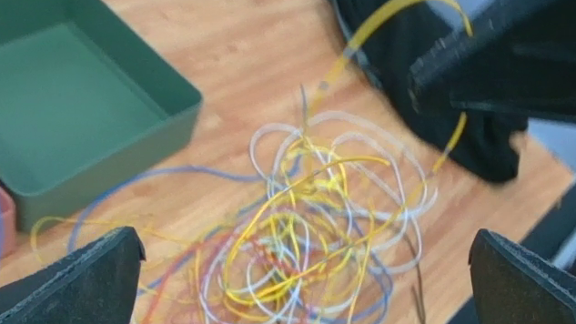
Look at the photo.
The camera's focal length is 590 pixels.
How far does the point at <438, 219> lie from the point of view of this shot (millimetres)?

about 607mm

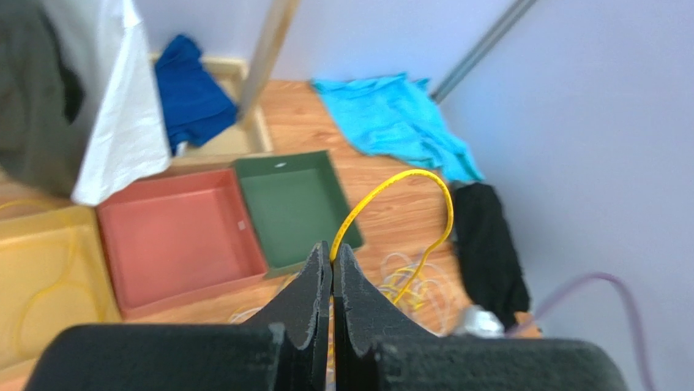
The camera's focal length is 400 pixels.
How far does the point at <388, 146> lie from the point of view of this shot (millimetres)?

about 893mm

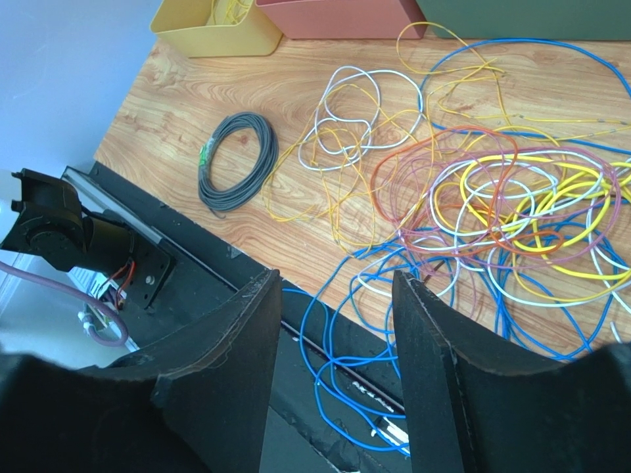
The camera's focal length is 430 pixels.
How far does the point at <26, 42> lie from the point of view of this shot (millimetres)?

about 668mm

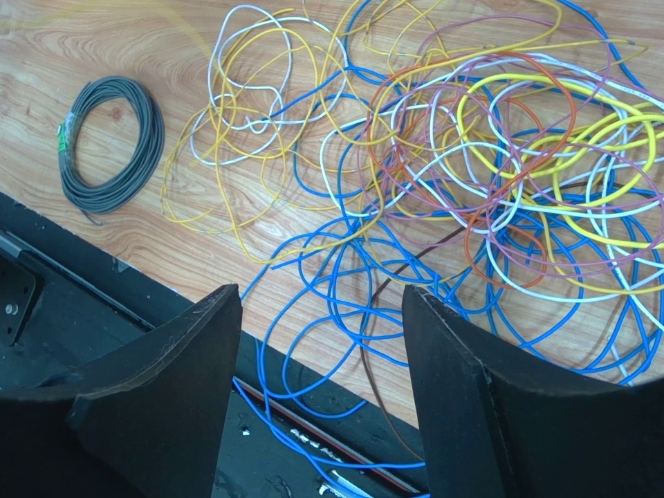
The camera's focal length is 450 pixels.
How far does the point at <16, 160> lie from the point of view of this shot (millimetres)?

about 446mm

